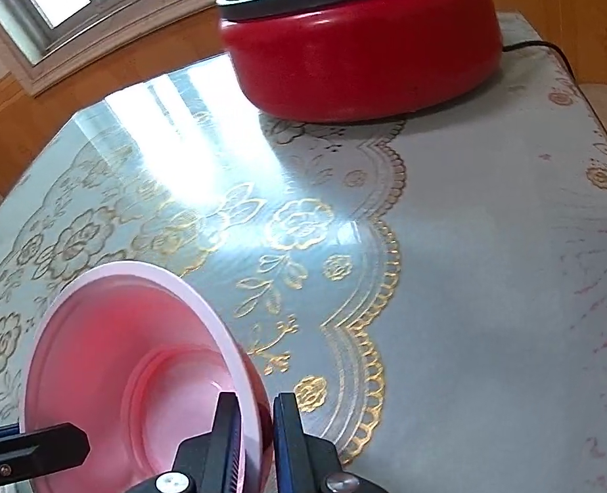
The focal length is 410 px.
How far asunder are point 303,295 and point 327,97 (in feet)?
0.667

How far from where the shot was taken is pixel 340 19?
1.027 ft

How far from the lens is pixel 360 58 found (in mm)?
333

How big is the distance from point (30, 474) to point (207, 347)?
3.56 inches

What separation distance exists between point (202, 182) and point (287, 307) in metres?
0.204

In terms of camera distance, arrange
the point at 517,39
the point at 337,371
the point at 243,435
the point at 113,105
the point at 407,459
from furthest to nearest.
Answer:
the point at 113,105 → the point at 517,39 → the point at 337,371 → the point at 407,459 → the point at 243,435

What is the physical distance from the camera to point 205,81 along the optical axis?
0.628 m

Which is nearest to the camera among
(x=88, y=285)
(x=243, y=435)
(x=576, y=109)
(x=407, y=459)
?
(x=243, y=435)

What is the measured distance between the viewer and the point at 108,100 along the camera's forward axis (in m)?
0.805

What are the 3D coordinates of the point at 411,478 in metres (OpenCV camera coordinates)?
(0.059, 0.116, 0.177)

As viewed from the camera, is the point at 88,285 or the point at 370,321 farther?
the point at 370,321

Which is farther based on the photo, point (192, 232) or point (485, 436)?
point (192, 232)

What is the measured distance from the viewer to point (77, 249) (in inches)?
16.56

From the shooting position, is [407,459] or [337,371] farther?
[337,371]

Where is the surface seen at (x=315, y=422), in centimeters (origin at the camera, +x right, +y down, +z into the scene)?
(0.9, 9.9, 21.4)

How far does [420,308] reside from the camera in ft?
0.793

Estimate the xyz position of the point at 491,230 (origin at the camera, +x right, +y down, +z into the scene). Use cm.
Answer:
(13.3, -1.5, 26.4)

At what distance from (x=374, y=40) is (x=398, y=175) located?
12.3cm

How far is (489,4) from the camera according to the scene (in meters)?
0.328

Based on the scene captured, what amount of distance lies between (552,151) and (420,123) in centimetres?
12.9

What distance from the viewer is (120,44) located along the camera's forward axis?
4.274ft

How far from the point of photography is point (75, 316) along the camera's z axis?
144 mm

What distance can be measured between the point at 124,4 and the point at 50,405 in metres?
1.588
